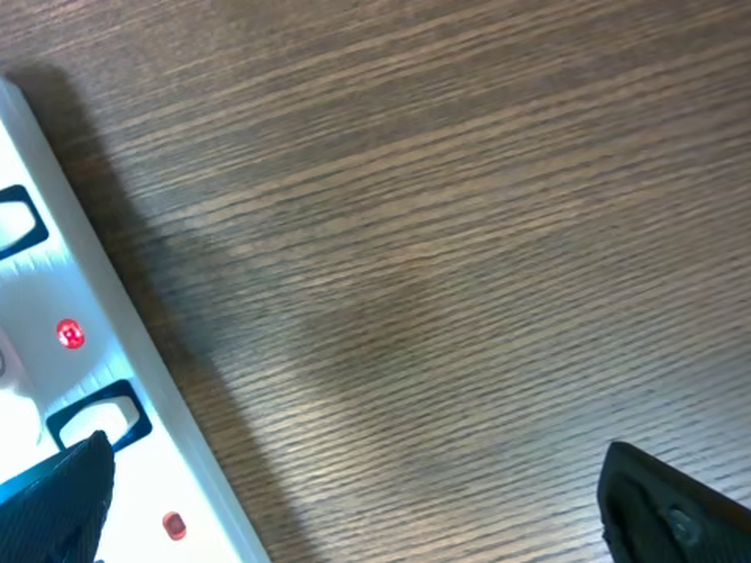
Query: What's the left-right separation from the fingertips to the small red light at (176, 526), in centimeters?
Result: 4.5 cm to the left
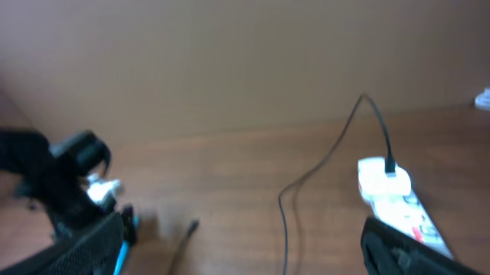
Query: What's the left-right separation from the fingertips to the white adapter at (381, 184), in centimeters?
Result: 20.8 cm to the right
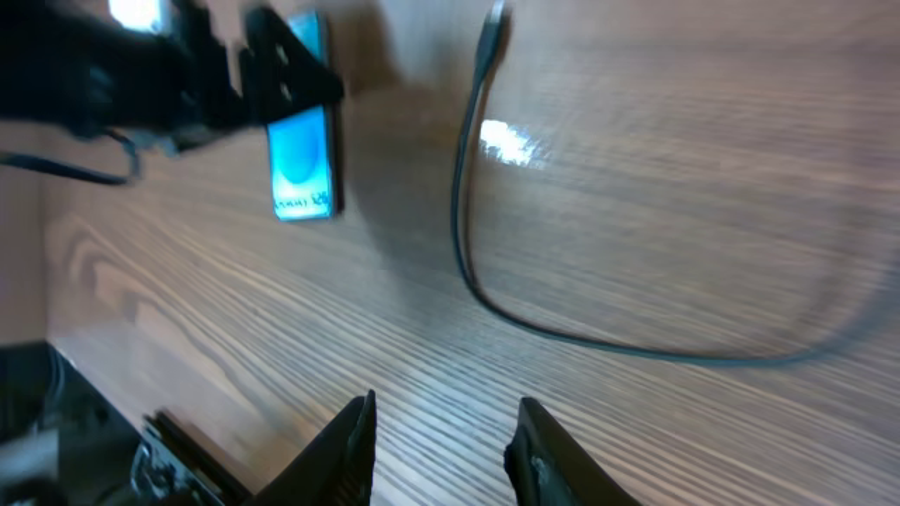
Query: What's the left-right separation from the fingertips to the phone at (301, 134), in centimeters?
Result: 10.5 cm to the left
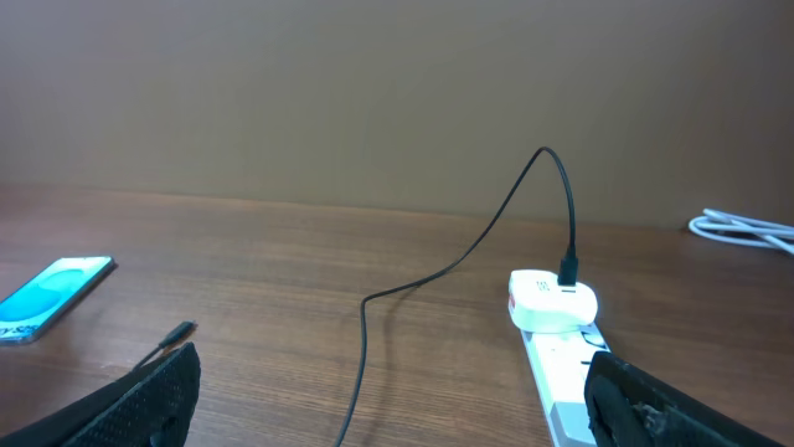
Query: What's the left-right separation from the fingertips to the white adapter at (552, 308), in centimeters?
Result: 13.0 cm to the right
